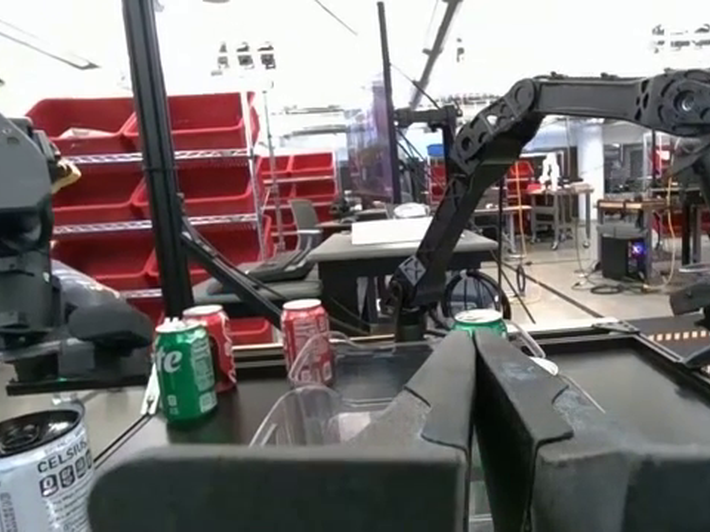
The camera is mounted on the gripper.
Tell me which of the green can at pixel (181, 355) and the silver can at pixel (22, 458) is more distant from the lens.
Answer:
the green can
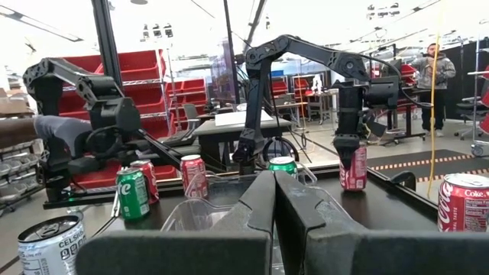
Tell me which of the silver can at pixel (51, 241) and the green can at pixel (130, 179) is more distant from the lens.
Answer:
the green can
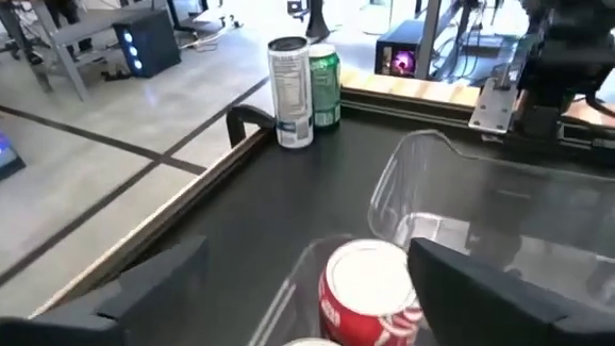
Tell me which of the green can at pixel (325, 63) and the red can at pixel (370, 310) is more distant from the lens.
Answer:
the green can
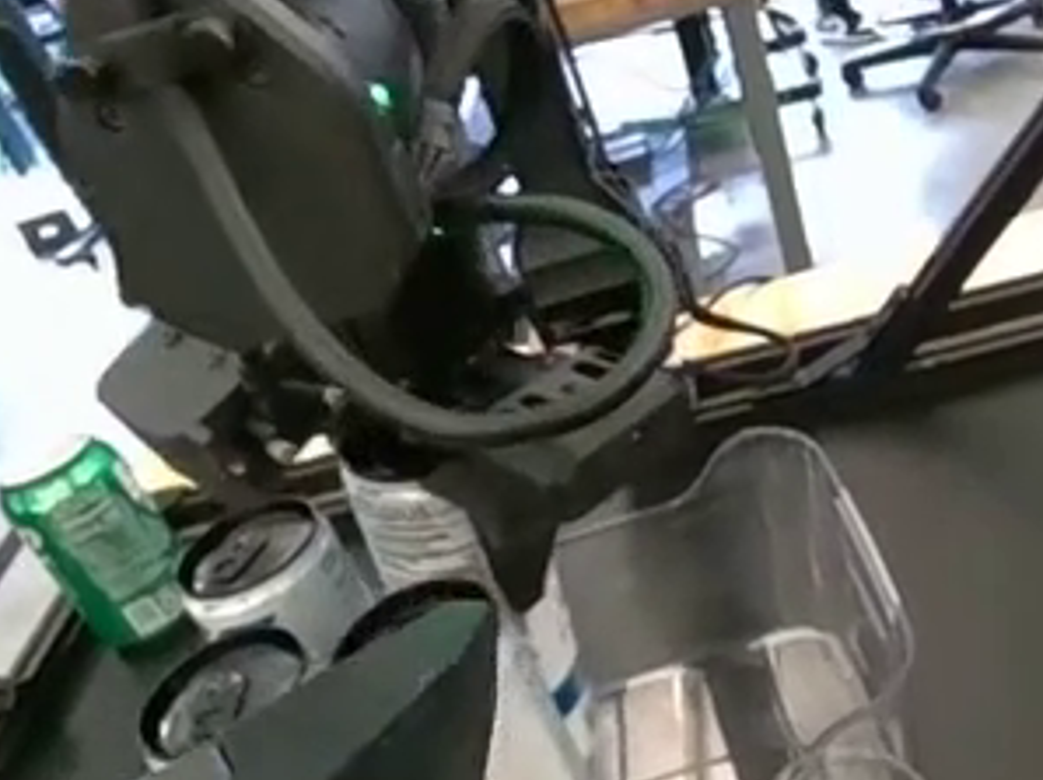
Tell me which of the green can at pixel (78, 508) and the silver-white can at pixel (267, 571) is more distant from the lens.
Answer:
the green can
